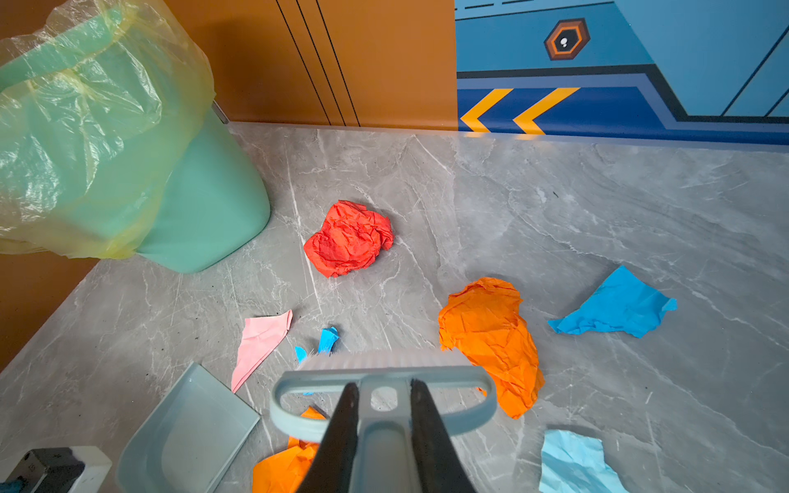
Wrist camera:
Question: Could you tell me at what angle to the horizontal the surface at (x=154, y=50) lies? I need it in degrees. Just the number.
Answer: 69

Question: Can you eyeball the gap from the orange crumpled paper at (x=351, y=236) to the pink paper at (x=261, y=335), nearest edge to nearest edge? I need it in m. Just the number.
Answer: 0.063

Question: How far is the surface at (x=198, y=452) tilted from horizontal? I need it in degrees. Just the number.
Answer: 1

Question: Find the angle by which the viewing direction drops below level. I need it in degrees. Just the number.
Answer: 56

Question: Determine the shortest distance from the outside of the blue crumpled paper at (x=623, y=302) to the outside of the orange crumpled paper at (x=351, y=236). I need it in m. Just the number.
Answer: 0.191

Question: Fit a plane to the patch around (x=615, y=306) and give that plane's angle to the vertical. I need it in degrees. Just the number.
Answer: 76

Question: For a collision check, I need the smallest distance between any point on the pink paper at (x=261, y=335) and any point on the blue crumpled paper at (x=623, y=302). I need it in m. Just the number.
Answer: 0.294

